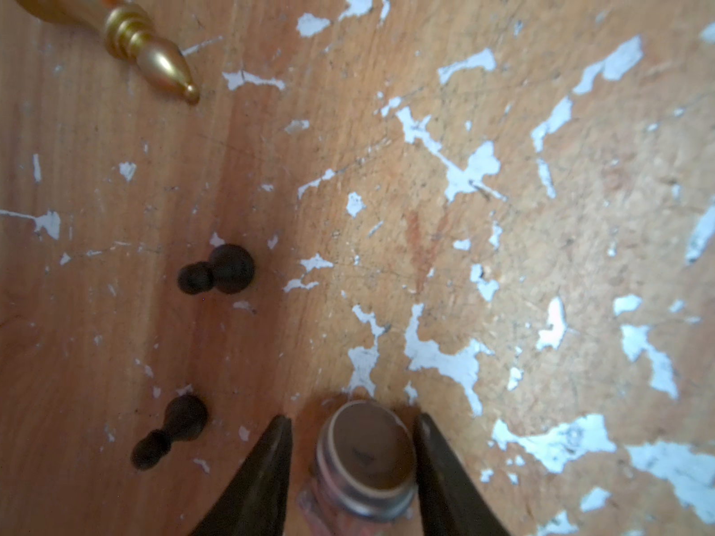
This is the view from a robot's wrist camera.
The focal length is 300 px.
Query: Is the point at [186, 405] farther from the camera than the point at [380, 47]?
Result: Yes.
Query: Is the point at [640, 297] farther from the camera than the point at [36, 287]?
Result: No.
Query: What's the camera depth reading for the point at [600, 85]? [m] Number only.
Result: 0.076
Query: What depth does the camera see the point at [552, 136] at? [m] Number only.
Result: 0.079
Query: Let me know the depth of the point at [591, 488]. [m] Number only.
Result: 0.089
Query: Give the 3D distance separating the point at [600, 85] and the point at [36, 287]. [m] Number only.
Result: 0.205
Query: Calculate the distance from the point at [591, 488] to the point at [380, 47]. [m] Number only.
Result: 0.133
